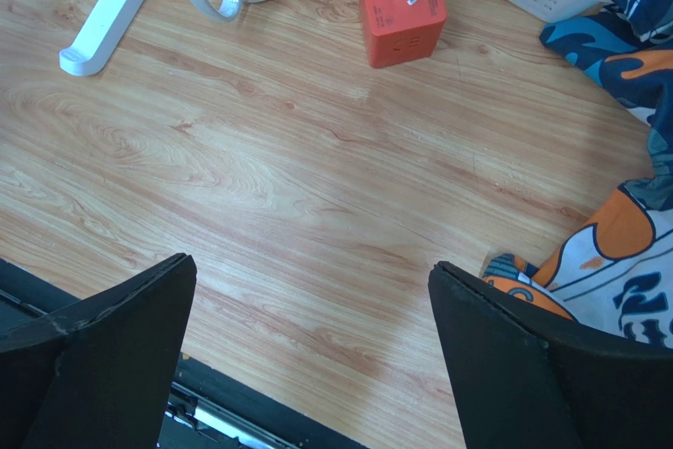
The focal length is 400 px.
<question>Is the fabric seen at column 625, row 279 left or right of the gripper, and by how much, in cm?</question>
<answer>right: 23.1</answer>
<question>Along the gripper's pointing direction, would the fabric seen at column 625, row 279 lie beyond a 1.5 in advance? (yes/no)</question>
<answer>yes</answer>
